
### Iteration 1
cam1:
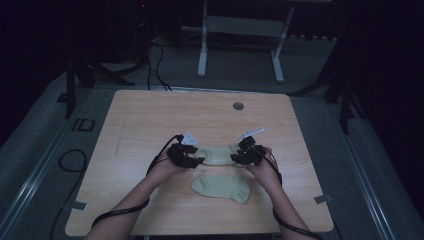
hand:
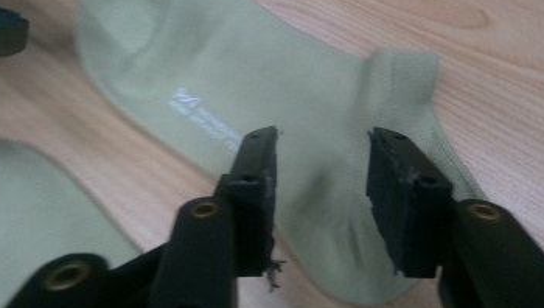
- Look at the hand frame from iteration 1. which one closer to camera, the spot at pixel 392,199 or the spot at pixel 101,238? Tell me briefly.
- the spot at pixel 392,199

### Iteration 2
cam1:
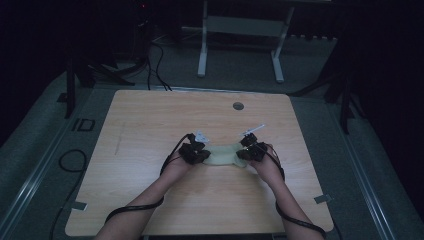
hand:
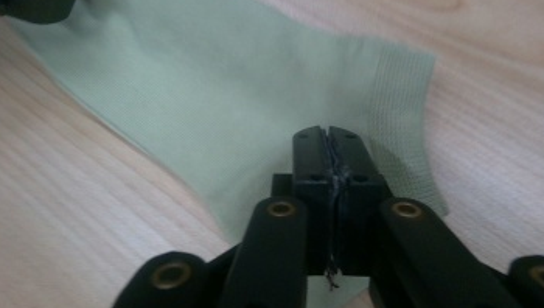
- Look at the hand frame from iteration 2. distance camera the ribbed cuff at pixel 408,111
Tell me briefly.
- About 10.7 cm.
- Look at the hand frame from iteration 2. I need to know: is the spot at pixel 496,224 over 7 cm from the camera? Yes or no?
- yes
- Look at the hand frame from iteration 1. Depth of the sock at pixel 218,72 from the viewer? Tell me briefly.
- The depth is 14.8 cm.
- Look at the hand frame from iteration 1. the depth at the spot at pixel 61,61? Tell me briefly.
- 16.7 cm.
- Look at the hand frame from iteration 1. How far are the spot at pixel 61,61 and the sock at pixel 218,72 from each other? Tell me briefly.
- They're about 8.1 cm apart.
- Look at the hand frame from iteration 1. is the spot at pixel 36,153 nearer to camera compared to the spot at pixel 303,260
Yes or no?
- no
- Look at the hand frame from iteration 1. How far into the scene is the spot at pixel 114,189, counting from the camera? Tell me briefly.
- Estimated at 14.7 cm.
